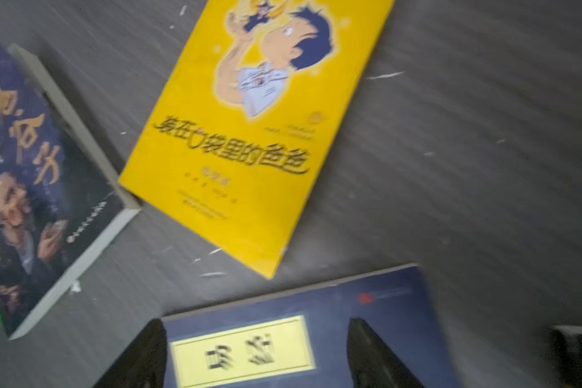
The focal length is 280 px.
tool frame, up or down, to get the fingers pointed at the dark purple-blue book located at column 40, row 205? down
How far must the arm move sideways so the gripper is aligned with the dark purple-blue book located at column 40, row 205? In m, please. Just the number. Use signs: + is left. 0.181
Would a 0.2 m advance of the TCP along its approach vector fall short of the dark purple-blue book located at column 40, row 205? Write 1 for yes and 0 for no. 0
